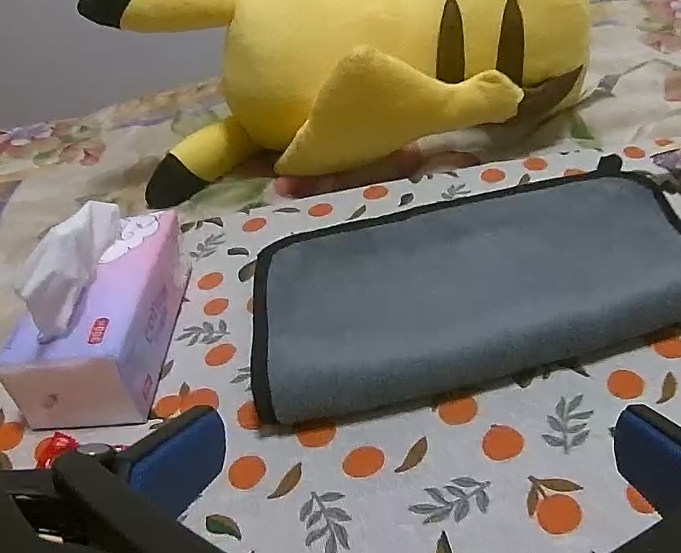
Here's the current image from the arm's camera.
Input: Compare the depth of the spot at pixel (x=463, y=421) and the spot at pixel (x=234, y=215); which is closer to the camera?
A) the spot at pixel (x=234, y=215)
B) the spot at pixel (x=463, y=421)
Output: B)
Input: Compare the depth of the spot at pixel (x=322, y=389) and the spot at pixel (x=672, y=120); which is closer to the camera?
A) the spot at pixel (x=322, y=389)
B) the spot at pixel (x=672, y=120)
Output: A)
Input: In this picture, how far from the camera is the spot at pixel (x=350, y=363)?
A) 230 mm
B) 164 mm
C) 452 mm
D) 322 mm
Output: D)
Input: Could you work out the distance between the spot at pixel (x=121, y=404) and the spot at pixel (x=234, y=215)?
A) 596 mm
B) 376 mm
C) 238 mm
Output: C)
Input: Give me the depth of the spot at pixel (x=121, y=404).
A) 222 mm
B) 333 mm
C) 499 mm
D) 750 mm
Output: B)
